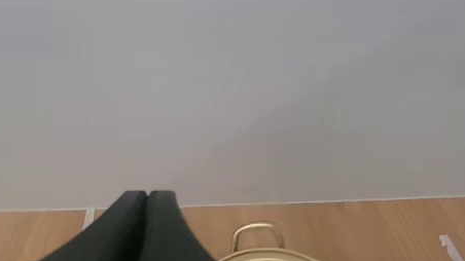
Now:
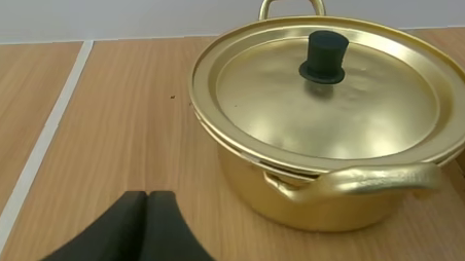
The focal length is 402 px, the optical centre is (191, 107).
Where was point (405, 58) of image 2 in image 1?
out of view
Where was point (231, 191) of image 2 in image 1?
out of view
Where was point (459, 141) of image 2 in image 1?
out of view
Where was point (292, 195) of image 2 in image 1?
out of view
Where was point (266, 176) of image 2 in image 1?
out of view
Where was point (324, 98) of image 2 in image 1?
out of view
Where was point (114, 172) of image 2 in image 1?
out of view
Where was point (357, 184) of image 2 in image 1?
out of view
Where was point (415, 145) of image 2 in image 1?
out of view
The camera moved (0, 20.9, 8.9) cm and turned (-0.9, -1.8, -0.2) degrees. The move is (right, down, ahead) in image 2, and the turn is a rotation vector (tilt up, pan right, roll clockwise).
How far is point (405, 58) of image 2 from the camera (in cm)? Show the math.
In image 1: out of view, so can't triangulate
Estimated depth ≈ 27.3 cm
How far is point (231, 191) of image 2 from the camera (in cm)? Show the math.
In image 1: out of view, so can't triangulate
Estimated depth ≈ 27.9 cm
